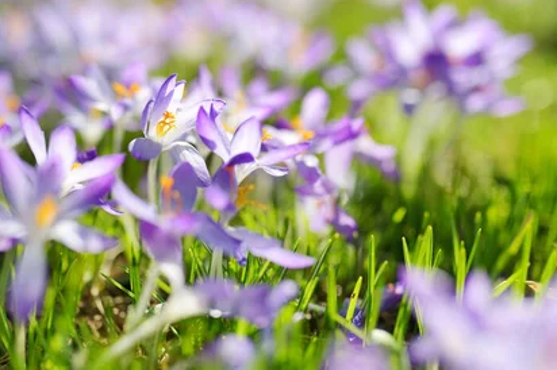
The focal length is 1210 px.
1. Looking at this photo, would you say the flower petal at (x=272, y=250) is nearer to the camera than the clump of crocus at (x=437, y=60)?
yes
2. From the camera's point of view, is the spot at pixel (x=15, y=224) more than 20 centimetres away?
yes
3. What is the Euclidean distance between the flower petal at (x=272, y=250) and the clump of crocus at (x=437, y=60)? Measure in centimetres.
25.4 centimetres
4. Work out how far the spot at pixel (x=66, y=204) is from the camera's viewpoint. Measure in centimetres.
45.1 centimetres
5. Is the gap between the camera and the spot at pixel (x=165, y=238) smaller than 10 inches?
no
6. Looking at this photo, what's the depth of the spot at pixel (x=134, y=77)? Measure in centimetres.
59.6 centimetres
